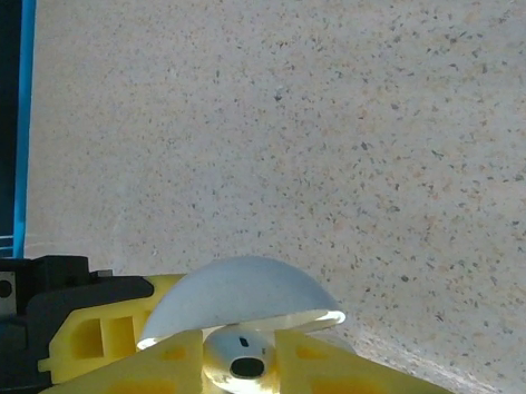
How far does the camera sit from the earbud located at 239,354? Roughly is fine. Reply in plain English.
Somewhere near 9 centimetres.
